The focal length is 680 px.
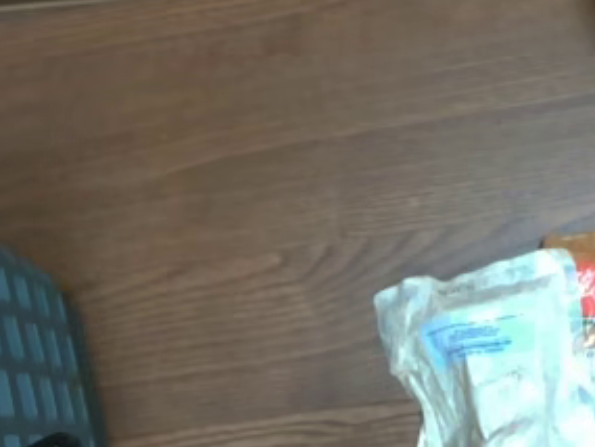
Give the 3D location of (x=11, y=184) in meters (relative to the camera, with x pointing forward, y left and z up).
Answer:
(0.618, 0.230, 0.032)

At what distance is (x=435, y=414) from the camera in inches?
18.34

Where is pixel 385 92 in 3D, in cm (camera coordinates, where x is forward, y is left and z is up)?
(55.8, -7.3, 10.7)

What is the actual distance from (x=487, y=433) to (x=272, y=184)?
256 mm

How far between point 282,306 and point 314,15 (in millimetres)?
252

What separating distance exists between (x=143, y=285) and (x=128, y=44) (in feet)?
0.710

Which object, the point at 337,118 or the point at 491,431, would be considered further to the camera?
the point at 337,118

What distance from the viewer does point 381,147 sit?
0.545 m

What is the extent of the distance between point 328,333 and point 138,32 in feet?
1.046

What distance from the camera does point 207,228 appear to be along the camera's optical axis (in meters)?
0.562

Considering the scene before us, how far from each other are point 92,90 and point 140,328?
21.5cm

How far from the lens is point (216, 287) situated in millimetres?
546

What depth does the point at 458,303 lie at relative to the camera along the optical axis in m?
0.480

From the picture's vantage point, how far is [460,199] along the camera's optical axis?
20.28 inches

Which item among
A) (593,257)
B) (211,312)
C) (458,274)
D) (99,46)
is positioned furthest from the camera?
(99,46)

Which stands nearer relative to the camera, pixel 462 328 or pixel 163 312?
pixel 462 328

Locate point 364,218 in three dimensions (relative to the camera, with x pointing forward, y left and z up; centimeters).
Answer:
(53.1, -5.3, 0.4)

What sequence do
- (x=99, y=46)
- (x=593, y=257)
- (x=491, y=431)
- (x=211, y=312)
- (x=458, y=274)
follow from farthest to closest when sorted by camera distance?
(x=99, y=46)
(x=211, y=312)
(x=458, y=274)
(x=593, y=257)
(x=491, y=431)

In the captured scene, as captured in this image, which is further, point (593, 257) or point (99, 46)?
point (99, 46)

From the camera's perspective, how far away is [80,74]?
63.5cm

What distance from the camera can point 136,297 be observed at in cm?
56.0

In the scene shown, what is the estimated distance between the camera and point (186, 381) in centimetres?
53.0

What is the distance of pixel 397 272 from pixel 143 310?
0.199 meters
